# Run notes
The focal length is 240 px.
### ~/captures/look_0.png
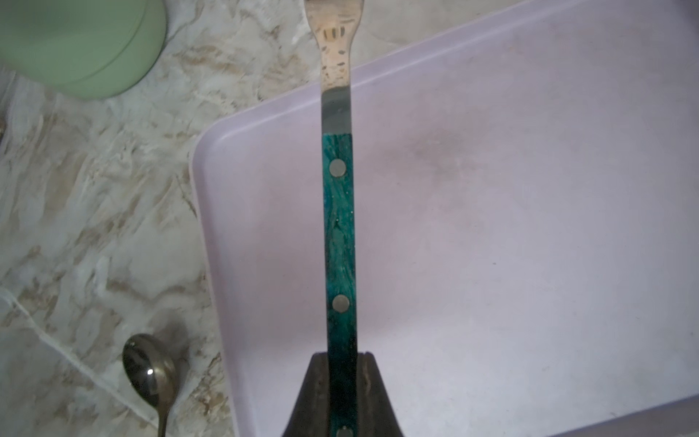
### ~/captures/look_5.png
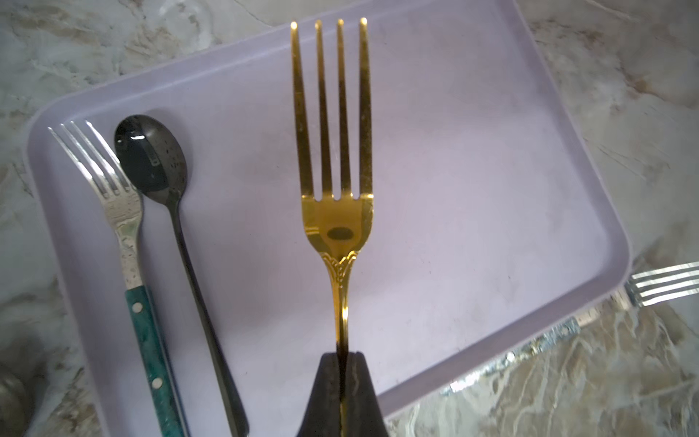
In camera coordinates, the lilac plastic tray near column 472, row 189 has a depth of 19.1 centimetres.
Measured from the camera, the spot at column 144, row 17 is 18.4 centimetres away.
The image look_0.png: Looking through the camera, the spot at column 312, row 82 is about 19.1 centimetres away.
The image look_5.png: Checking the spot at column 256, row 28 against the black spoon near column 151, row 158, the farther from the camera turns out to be the spot at column 256, row 28.
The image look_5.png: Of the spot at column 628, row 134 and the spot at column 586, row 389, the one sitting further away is the spot at column 628, row 134.
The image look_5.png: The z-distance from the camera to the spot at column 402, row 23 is 20.1 centimetres.
